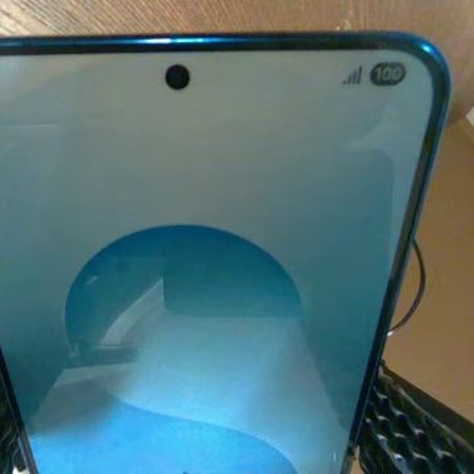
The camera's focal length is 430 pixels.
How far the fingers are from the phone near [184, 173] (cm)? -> 5 centimeters
